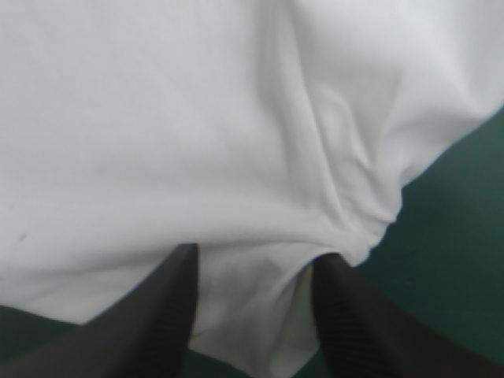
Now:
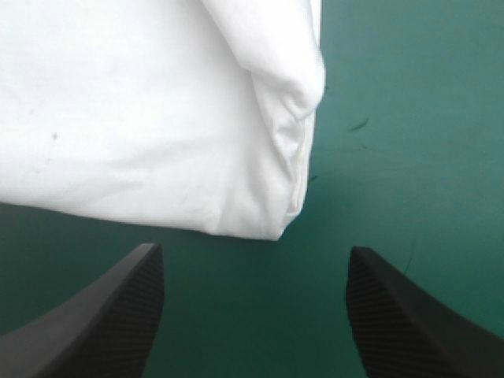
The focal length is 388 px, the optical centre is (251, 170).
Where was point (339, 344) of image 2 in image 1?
out of view
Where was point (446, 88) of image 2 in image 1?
out of view
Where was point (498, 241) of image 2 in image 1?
out of view
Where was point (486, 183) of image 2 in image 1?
out of view
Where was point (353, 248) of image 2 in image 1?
on the gripper
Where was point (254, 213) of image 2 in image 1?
[261, 337]
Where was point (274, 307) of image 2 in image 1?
out of view
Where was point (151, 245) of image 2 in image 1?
on the gripper
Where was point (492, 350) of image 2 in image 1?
on the gripper
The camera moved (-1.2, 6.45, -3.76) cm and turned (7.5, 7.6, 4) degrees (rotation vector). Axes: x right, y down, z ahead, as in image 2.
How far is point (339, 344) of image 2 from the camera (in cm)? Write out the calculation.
Match in image 1: out of view, so can't triangulate
Depth ≈ 19.3 cm
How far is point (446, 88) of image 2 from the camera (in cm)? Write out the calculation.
Match in image 1: out of view, so can't triangulate
Depth ≈ 17.7 cm
